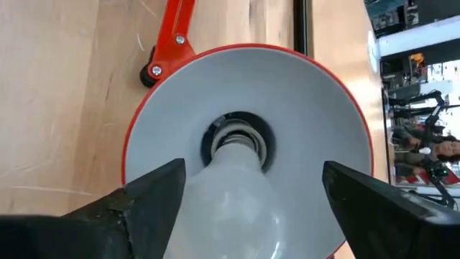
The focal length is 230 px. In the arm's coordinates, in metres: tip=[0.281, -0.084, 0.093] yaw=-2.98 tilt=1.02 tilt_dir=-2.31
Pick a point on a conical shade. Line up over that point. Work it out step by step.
Conical shade: at (291, 119)
Where the gripper would land: (138, 173)
Gap right in the image ≈ 0.044 m
Gap up in the image ≈ 0.034 m
Image right, in the arm's axes = (cos(yaw), sin(yaw)) = (cos(-2.98), sin(-2.98)) = (-0.987, -0.161)
Image up, in the arm's axes = (-sin(yaw), cos(yaw)) = (0.161, -0.987)
Move = gap right × image right + gap up × image up = 0.044 × (-0.987, -0.161) + 0.034 × (0.161, -0.987) = (-0.038, -0.041) m
New position = tip + move = (0.281, -0.084) + (-0.038, -0.041) = (0.243, -0.125) m
Distance to move = √((-0.038)² + (-0.041)²) = 0.056 m
Lined up to begin with (within 0.02 m)? 0.056 ≥ 0.02, so no
